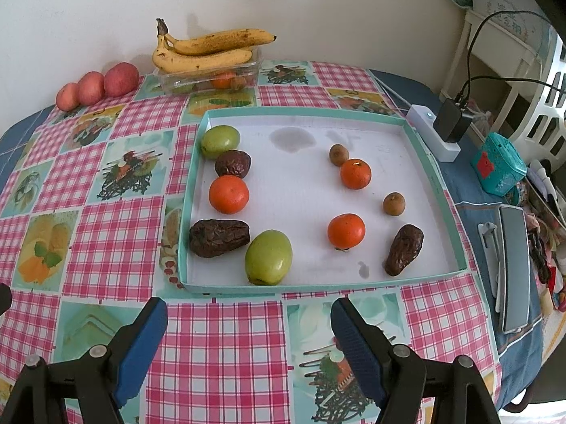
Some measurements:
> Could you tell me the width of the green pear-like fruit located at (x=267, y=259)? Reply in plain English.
Approximately 0.038 m.
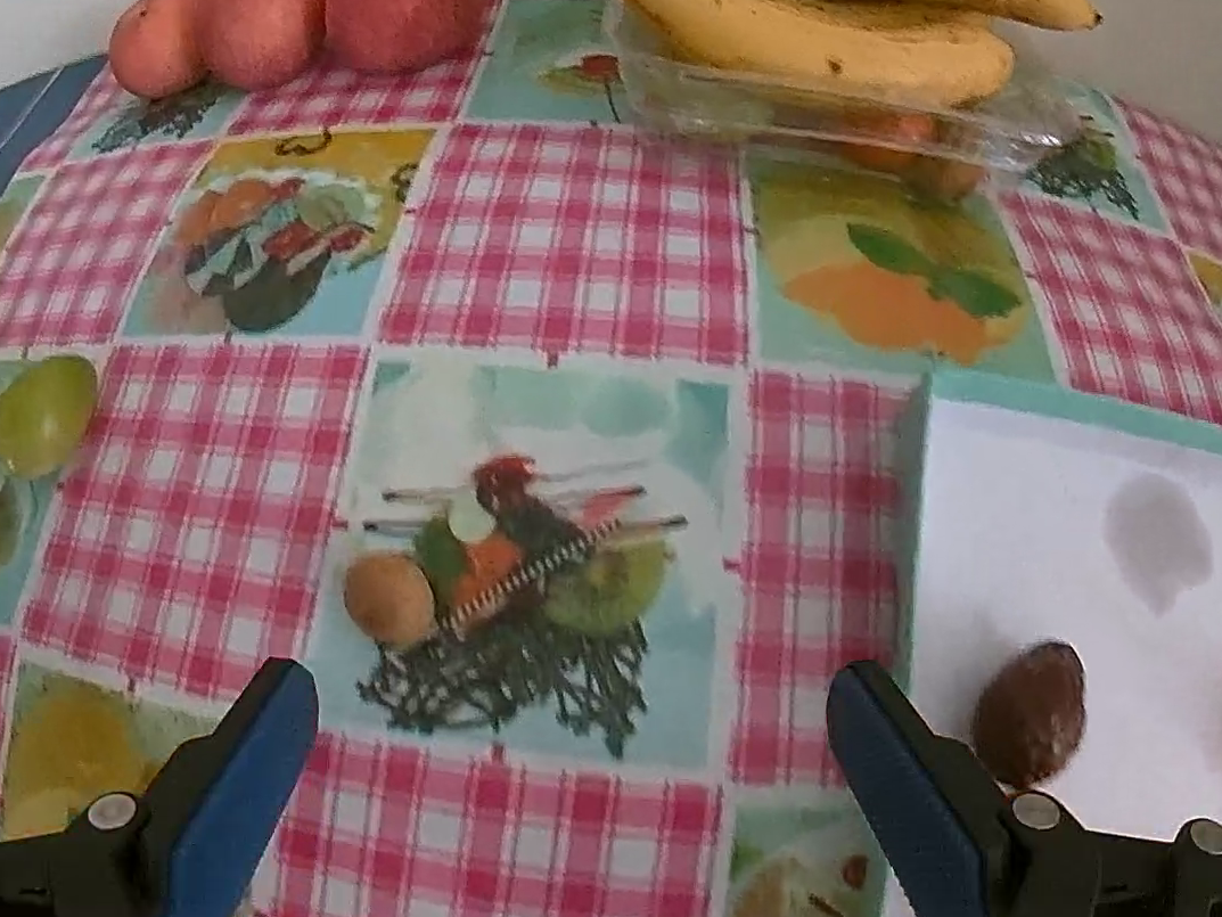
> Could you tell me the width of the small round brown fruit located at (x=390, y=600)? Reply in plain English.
Approximately 0.025 m.
